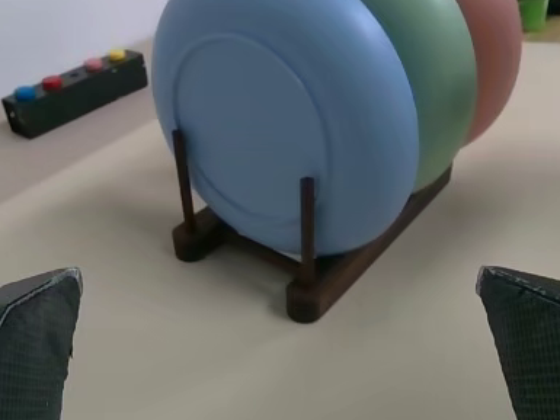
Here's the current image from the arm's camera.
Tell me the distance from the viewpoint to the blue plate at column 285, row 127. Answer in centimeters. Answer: 30.5 centimeters
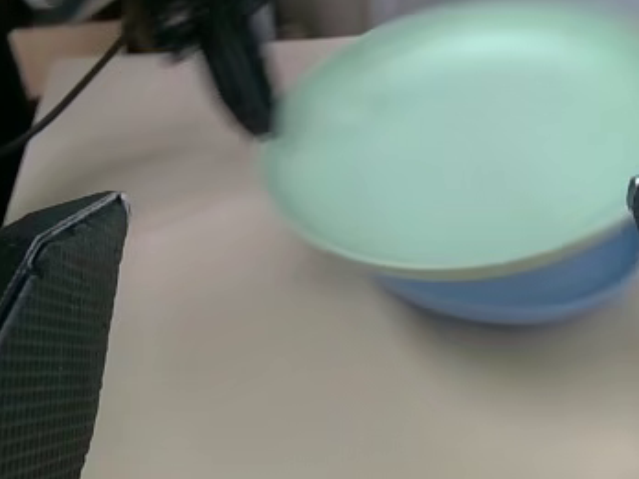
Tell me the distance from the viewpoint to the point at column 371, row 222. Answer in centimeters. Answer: 32.6 centimeters
